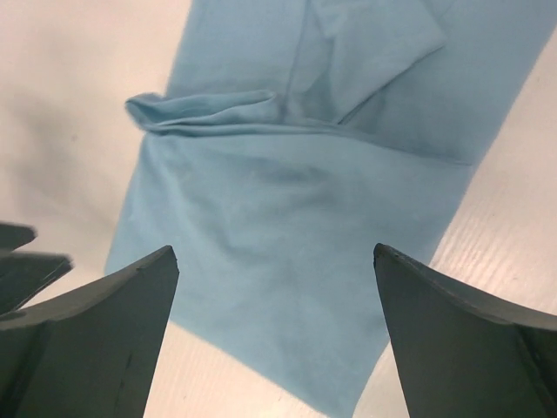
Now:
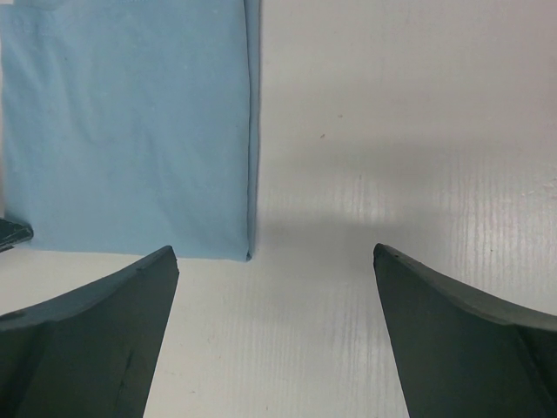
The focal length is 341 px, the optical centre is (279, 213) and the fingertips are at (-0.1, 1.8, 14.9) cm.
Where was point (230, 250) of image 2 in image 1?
[333, 412]
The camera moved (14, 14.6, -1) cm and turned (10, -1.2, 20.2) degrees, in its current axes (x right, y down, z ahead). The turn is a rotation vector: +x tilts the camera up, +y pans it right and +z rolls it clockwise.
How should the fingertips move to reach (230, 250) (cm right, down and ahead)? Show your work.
Same point in image 1: (333, 412)
Lens distortion: small
With the camera's turn undone = (333, 412) rotated by (-10, 1.2, -20.2) degrees = (433, 464)
Parallax in y = 464 - 250 = 214 px
Pixels from centre = 464 - 213 = 251 px
Depth = (focal length * move down - pixels from centre * move ahead) / parallax = (341 * 14.6 - 251 * (-1)) / 214 = (4978.6 - (-251)) / 214 = 5229.6 / 214 = 24.4 cm
Right of the camera = (x - centre x) * depth / focal length = (230 - 279) * 24.4 / 341 = -3.5 cm
Down from the camera = (y - centre y) * depth / focal length = (250 - 213) * 24.4 / 341 = 2.6 cm
Offset = (right, down, depth) - fingertips = (-3.5, 2.6, 24.4) - (-0.1, 1.8, 14.9) = (-3.4, 0.8, 9.5) cm
Between the fingers? no
